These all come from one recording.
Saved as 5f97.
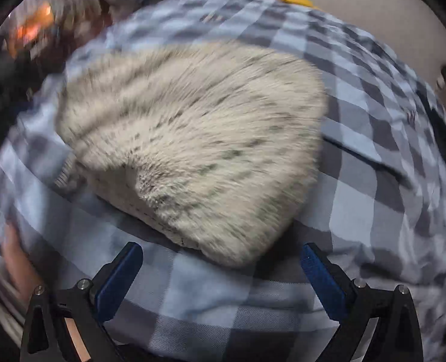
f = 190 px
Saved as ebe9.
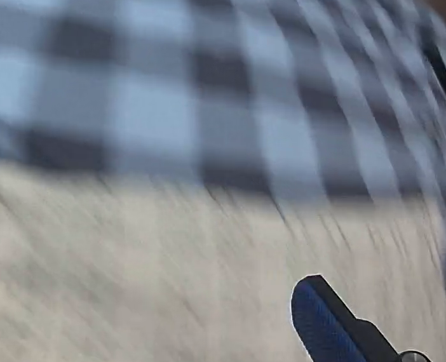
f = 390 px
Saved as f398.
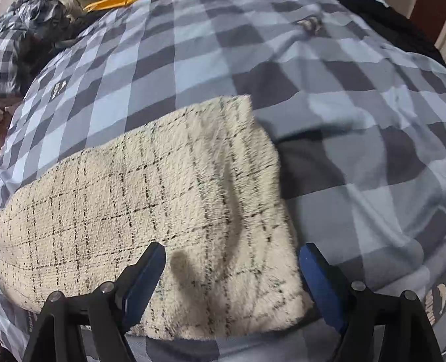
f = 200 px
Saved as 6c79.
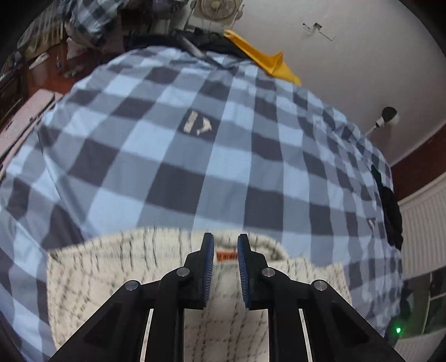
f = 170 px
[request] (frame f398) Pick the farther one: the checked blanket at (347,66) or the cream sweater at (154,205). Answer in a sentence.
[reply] Out of the checked blanket at (347,66) and the cream sweater at (154,205), the one further from the camera is the checked blanket.
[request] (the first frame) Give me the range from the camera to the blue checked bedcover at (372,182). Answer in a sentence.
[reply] The picture puts the blue checked bedcover at (372,182) at a depth of 5.9 inches.
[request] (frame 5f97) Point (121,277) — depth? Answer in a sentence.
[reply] The camera's distance to point (121,277) comes out to 2.8 inches.
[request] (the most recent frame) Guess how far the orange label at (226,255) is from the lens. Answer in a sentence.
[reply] Measured from the camera, the orange label at (226,255) is 7.5 inches away.
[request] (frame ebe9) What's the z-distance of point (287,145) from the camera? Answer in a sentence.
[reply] Seen from the camera, point (287,145) lies at a depth of 15.5 inches.
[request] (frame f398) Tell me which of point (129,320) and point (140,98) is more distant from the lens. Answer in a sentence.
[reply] Measured from the camera, the farther of point (129,320) and point (140,98) is point (140,98).
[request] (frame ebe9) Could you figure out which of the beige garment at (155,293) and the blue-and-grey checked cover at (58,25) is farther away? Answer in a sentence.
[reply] Of the beige garment at (155,293) and the blue-and-grey checked cover at (58,25), the one farther from the camera is the blue-and-grey checked cover.
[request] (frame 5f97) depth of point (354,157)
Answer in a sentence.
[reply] The distance from the camera to point (354,157) is 6.3 inches.
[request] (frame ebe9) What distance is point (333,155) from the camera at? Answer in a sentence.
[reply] From where the picture was taken, point (333,155) is about 16.9 inches away.
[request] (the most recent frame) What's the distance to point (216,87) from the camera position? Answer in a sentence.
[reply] In camera coordinates, point (216,87) has a depth of 14.9 inches.
